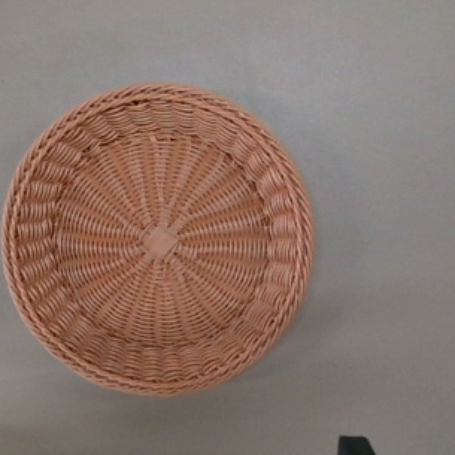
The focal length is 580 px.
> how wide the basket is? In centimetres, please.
about 29.0 centimeters
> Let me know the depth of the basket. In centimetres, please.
about 58.0 centimeters
